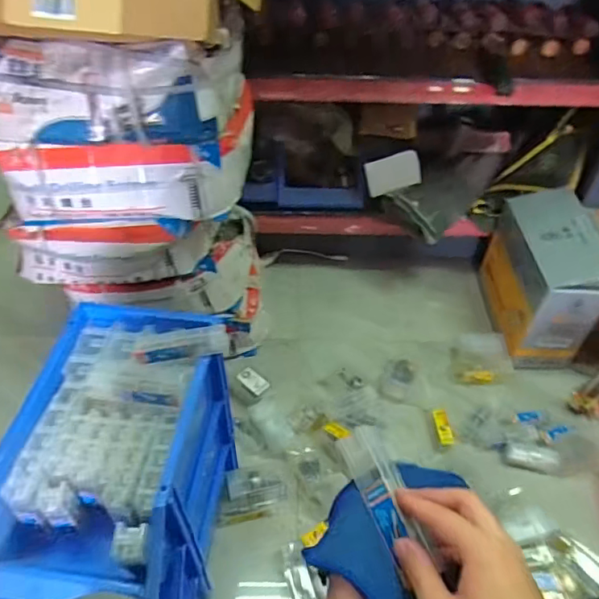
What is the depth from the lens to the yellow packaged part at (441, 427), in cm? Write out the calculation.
Opposite edges: (438, 409), (448, 446)
Physical size across the view: about 7.8 cm
Size in the image = sqrt((448 - 438)^2 + (446 - 409)^2) = 38 px
Focal length: about 520 px
Distance = focal length * physical size / size in the image = 520 * 7.8 / 38 = 106.7 cm
